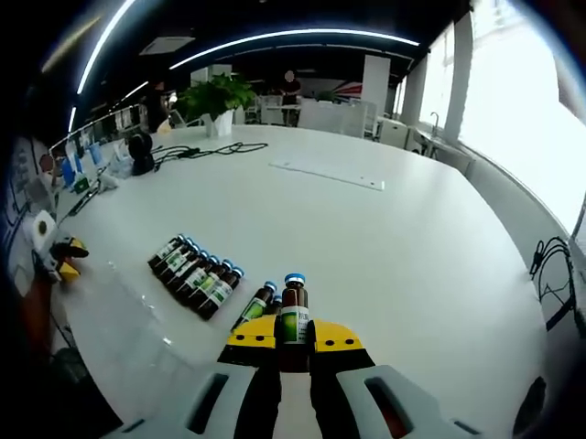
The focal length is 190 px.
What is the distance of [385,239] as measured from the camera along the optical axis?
0.942 feet

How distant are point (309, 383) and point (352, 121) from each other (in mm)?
1360

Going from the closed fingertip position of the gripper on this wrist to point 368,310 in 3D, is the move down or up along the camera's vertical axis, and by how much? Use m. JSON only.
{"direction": "down", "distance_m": 0.041}

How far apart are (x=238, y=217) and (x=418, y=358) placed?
12.79 inches

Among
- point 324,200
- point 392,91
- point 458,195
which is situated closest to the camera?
point 324,200

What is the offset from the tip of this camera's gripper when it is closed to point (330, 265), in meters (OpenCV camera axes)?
(0.025, -0.001, 0.113)

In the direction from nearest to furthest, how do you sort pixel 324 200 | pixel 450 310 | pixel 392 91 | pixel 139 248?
pixel 450 310
pixel 139 248
pixel 324 200
pixel 392 91

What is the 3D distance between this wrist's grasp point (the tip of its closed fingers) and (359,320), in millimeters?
86

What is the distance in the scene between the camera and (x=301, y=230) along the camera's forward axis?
0.966 feet

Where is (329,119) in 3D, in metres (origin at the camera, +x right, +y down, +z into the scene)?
(0.189, -0.724, 1.190)

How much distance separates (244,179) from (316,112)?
41.46 inches

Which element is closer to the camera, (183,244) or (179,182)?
(183,244)

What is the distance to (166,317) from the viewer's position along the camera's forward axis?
6.10 inches

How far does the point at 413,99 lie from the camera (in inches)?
136.08

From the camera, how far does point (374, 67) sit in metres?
3.80

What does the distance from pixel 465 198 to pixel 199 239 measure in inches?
29.14

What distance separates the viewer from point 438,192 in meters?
0.47

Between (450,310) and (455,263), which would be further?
(455,263)

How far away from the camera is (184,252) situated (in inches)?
8.48

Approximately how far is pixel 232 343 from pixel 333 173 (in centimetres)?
46.6

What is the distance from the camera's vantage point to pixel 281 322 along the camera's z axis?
0.10m

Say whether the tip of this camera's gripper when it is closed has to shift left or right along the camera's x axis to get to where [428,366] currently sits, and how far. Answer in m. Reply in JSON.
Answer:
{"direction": "right", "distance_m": 0.120}

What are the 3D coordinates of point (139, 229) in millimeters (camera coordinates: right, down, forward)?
(-300, 10, 263)

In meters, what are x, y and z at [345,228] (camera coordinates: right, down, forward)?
(0.070, 0.008, 0.305)

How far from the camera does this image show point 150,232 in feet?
0.85

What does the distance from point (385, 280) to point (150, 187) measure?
0.57 m
